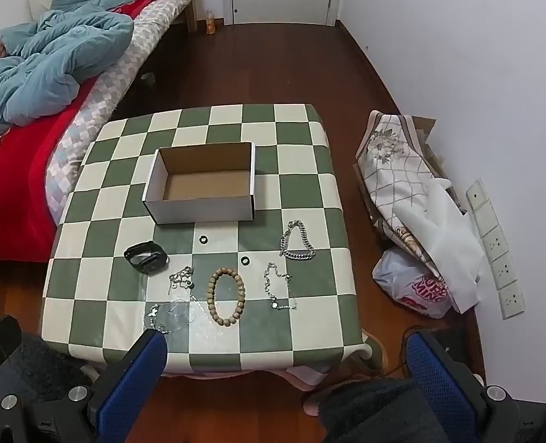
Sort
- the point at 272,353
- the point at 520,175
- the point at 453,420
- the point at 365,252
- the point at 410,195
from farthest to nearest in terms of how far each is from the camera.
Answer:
the point at 365,252
the point at 410,195
the point at 520,175
the point at 272,353
the point at 453,420

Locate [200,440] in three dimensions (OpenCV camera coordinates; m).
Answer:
(-0.220, 0.625, 0.629)

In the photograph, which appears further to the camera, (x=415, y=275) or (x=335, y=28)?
(x=335, y=28)

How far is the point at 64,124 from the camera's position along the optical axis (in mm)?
610

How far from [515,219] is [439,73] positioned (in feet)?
2.173

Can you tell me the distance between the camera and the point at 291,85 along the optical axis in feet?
4.929

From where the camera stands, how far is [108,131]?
634 millimetres

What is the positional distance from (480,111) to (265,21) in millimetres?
2059

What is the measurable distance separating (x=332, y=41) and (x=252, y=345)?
2.257 meters

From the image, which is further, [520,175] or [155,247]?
[520,175]

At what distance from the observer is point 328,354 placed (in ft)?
1.256

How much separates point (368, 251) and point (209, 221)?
2.165 ft

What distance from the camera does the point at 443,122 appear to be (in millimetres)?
928

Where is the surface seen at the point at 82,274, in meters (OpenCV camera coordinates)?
(-0.352, 0.087, 0.435)

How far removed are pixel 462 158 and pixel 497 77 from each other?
0.334 meters

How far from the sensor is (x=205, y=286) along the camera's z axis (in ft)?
1.422

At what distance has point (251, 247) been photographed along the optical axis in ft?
1.542

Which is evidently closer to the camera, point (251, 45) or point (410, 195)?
point (410, 195)

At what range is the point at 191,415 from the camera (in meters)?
0.669

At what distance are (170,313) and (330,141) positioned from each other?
1.075 m

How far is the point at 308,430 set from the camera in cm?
65.6

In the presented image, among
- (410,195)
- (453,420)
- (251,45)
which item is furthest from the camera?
(251,45)

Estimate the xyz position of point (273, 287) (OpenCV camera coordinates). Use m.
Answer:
(0.000, 0.102, 0.436)
